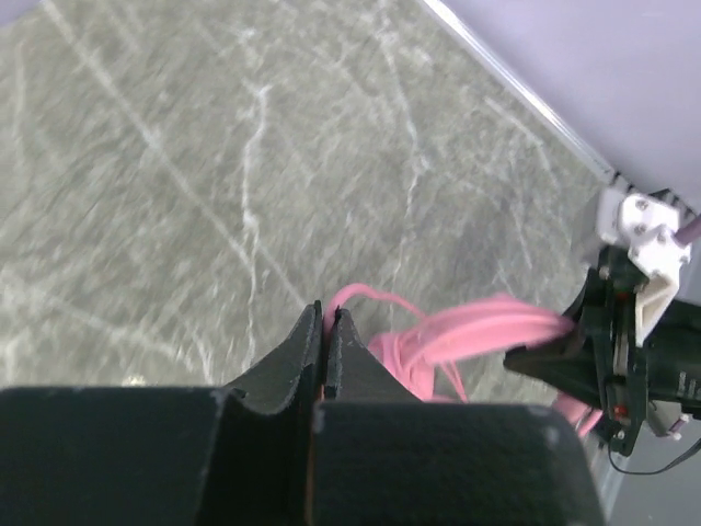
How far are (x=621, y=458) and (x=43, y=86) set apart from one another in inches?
29.17

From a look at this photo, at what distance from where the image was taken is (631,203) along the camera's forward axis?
0.226m

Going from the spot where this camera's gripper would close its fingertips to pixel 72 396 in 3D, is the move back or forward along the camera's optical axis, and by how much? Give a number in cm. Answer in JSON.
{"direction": "back", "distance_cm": 11.6}

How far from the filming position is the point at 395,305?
0.457 m

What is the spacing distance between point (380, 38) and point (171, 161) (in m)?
0.292

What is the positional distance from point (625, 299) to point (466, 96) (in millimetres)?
376

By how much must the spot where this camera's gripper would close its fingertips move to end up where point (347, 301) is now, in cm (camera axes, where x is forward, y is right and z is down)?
(29.0, 0.5, 1.9)

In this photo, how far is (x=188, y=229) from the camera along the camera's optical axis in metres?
0.399

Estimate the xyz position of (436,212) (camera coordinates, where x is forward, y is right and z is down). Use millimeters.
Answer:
(495, 101, -62)

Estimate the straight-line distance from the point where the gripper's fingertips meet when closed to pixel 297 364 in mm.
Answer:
58

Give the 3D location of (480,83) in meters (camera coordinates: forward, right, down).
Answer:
(0.556, 0.171, -0.237)

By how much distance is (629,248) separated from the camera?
21.6cm

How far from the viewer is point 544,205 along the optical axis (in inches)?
21.83

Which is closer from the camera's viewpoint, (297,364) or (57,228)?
(297,364)

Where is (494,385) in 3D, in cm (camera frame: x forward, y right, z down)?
(48.0, 16.3, 13.4)

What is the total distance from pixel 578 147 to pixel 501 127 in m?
0.138

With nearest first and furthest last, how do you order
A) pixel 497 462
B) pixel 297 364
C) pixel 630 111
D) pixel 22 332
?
pixel 497 462 < pixel 297 364 < pixel 22 332 < pixel 630 111

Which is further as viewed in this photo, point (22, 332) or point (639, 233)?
point (22, 332)

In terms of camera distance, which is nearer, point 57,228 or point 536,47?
point 57,228

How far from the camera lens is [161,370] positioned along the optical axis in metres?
0.369

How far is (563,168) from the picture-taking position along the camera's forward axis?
57.9 centimetres

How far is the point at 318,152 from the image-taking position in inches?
18.03

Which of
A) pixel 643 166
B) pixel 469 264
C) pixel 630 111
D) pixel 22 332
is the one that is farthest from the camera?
pixel 643 166

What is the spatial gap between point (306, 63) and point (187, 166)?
18.0 centimetres

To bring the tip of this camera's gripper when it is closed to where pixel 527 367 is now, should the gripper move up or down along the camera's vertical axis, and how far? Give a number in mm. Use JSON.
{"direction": "down", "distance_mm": 63}

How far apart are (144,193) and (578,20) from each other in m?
0.549

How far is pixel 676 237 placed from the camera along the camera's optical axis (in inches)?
8.55
